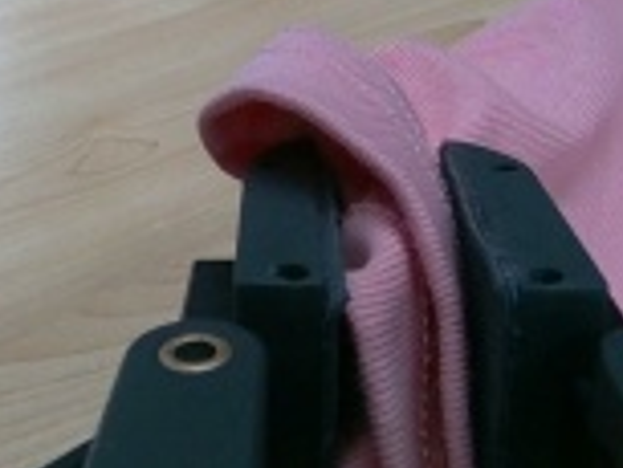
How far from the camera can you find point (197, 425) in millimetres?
63

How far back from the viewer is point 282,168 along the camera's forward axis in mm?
96

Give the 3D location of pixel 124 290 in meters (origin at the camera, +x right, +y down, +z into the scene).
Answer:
(-0.054, 0.016, 0.256)

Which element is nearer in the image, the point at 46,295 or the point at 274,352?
the point at 274,352

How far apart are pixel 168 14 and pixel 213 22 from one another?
0.061 feet

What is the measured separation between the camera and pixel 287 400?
78 millimetres

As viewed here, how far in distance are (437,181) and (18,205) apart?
0.672ft

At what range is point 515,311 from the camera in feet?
0.245

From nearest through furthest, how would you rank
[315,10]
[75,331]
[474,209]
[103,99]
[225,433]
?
[225,433], [474,209], [75,331], [103,99], [315,10]

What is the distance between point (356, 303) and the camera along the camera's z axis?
0.083m

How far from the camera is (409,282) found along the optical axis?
0.085 metres

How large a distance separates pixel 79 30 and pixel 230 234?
0.118 m

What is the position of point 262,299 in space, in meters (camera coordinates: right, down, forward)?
(-0.004, 0.005, 0.076)

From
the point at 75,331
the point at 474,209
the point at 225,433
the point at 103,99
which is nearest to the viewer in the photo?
the point at 225,433

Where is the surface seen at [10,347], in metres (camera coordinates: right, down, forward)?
(-0.080, 0.030, 0.236)

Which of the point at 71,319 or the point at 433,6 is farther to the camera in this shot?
the point at 433,6

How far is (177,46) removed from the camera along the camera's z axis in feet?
1.107

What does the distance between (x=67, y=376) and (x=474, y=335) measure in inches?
6.78

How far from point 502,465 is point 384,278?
20mm

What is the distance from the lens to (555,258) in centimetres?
7.8

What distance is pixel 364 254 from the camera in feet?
0.290

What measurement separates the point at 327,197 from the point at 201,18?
279 mm

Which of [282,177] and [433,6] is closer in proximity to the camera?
[282,177]
